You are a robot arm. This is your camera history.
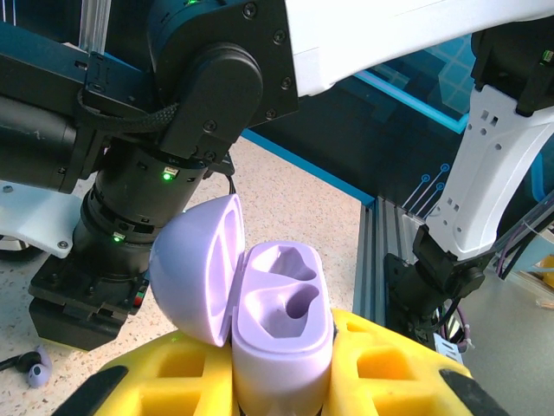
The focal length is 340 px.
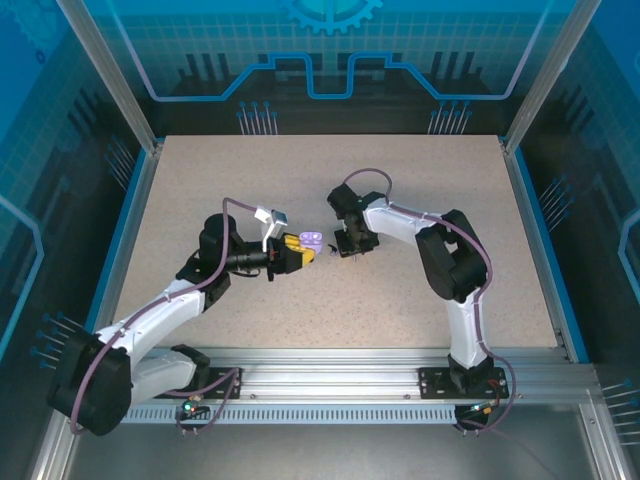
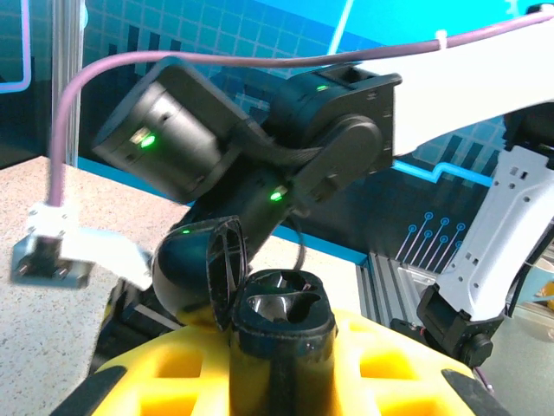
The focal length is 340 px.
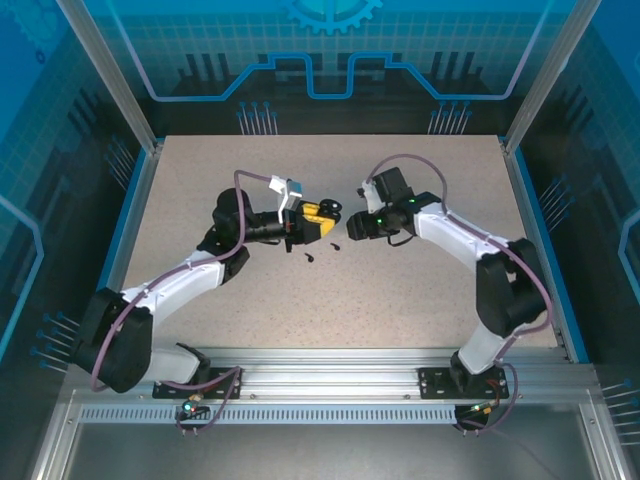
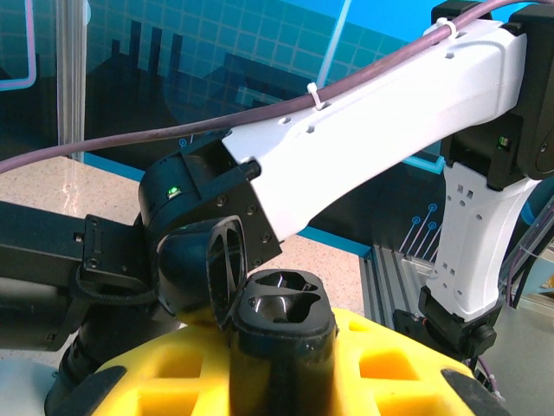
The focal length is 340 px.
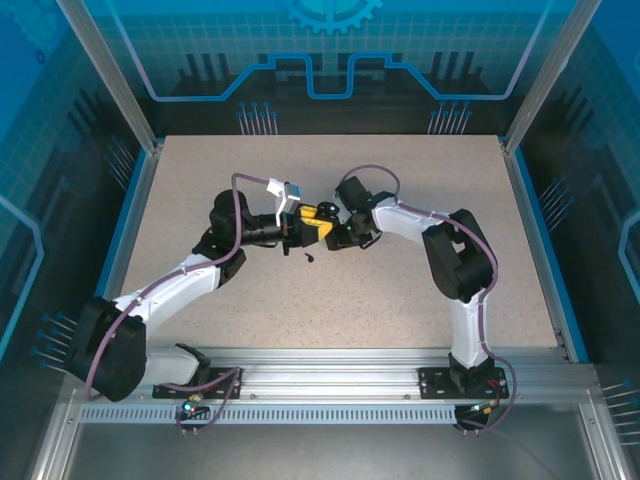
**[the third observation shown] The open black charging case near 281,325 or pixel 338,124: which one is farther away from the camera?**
pixel 338,124

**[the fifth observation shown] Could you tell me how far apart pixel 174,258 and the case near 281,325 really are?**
roughly 2.5 cm

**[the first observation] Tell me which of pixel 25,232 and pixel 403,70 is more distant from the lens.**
pixel 403,70

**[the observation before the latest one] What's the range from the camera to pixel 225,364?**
roughly 6.3 cm

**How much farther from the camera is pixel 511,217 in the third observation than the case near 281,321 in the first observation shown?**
26.5 cm

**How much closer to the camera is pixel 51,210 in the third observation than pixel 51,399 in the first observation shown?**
4.9 cm

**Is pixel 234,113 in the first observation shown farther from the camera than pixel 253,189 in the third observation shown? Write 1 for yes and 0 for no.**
0

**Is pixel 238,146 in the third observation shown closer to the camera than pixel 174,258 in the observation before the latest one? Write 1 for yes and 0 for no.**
0

